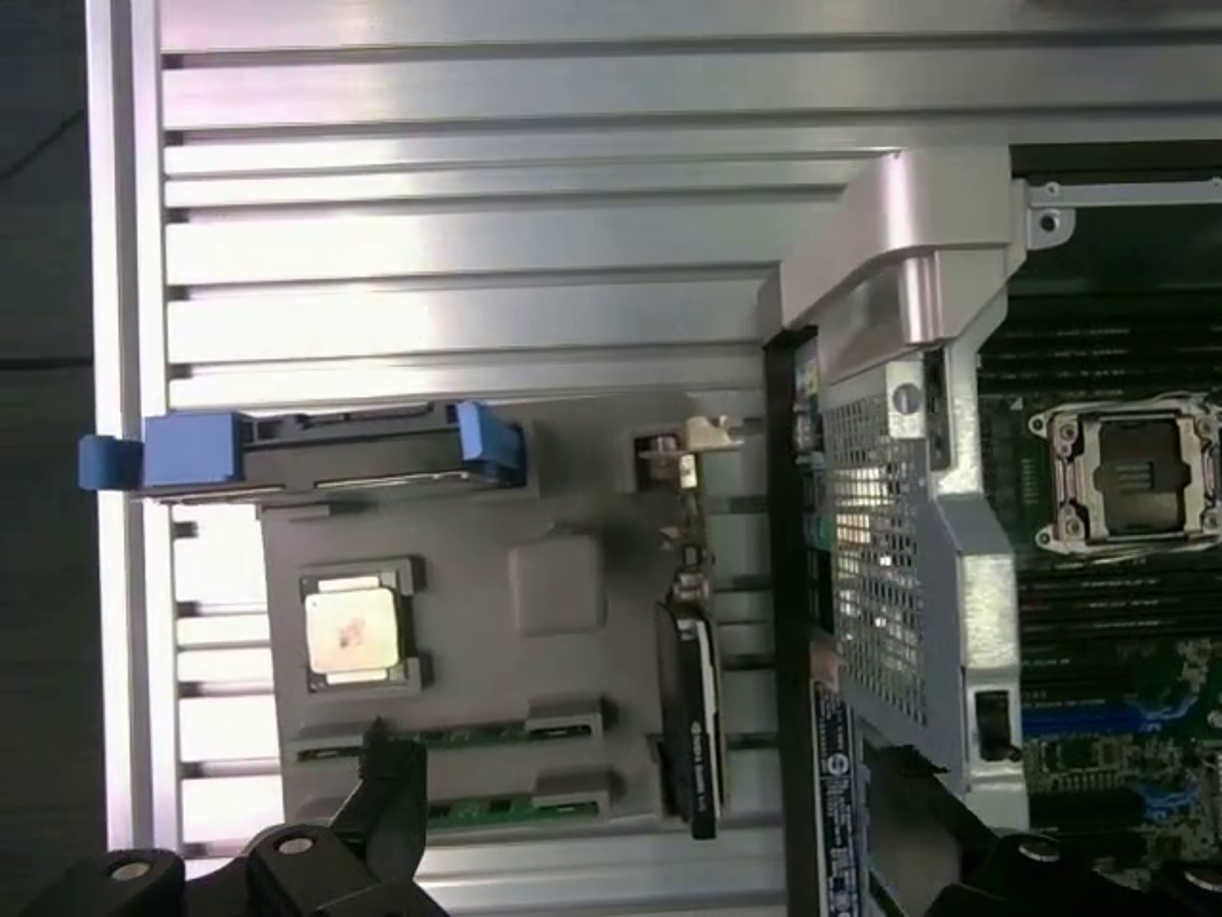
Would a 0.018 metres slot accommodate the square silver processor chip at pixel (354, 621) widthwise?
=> no
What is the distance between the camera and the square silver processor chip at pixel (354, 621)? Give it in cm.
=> 35.5 centimetres
